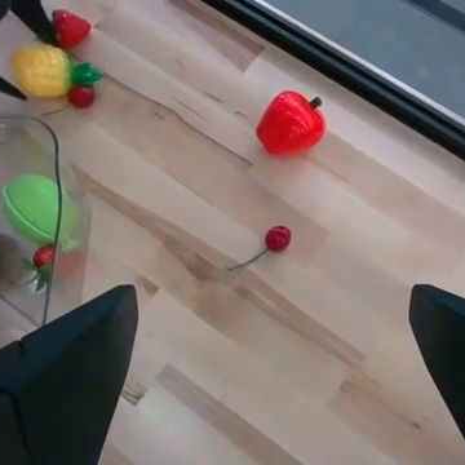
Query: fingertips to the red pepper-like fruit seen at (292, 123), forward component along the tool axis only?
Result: Roughly 281 mm.
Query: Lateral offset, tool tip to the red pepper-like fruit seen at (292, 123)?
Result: 29 mm right.
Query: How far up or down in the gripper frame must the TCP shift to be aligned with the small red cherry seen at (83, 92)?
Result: 38 mm up.
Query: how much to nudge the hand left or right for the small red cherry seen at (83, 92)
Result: 171 mm left.
